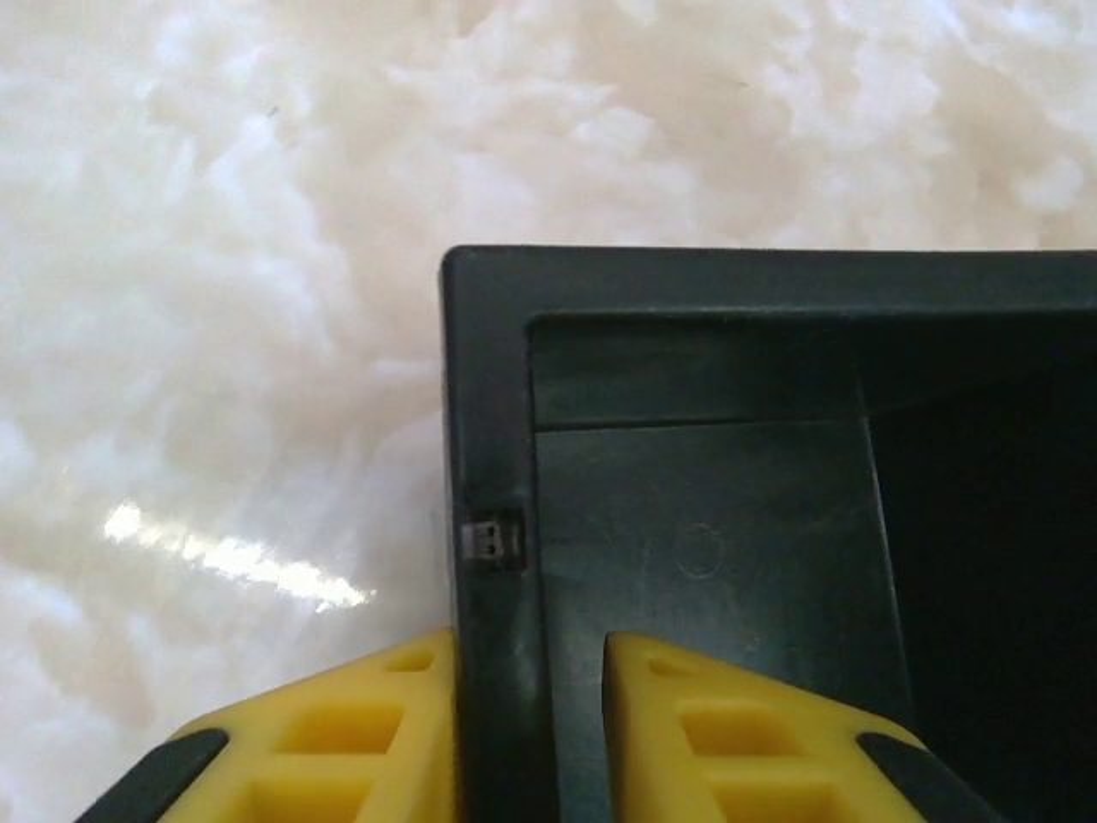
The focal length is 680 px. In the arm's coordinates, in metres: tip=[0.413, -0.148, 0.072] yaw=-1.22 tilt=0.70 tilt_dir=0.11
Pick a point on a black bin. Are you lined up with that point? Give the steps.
Black bin: pixel (497, 515)
Where the gripper would land if lowered vertically: (543, 663)
Error right in the image ≈ -0.010 m
Error up in the image ≈ 0.019 m
Image right, in the arm's axes = (cos(yaw), sin(yaw)) = (cos(-1.22), sin(-1.22)) = (0.344, -0.939)
Image up, in the arm's axes = (-sin(yaw), cos(yaw)) = (0.939, 0.344)
Move = error right × image right + error up × image up = -0.010 × (0.344, -0.939) + 0.019 × (0.939, 0.344) = (0.014, 0.016) m
Goal = tip + move = (0.413, -0.148) + (0.014, 0.016) = (0.427, -0.132) m
Length of the move = √(0.014² + 0.016²) = 0.021 m
Lined up (within 0.02 m)? 0.021 ≥ 0.02, so no
